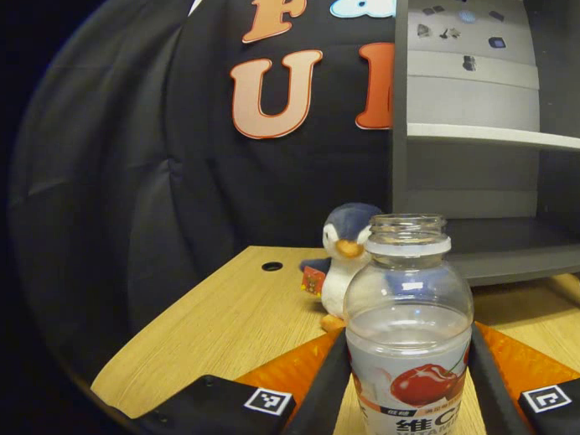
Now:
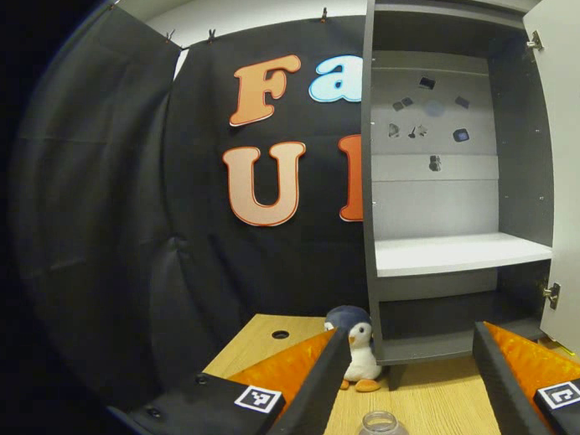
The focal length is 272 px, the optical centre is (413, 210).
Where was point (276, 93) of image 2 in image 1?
[294, 12]
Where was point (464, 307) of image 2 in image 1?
[497, 231]
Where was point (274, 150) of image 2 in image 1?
[287, 59]
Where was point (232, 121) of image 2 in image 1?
[245, 39]
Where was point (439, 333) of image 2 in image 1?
[477, 249]
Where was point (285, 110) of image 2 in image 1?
[303, 26]
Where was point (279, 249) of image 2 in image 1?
[282, 164]
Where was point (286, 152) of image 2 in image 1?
[300, 60]
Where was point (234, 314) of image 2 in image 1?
[224, 245]
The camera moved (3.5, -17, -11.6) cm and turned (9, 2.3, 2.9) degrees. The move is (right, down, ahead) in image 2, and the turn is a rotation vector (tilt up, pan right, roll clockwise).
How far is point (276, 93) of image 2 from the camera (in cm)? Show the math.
Same point in image 1: (294, 12)
Lens distortion: too large to triangulate
Depth by eye ≈ 84.5 cm
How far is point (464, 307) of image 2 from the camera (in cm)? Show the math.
Same point in image 1: (497, 231)
Lens distortion: too large to triangulate
Depth by eye ≈ 65.7 cm
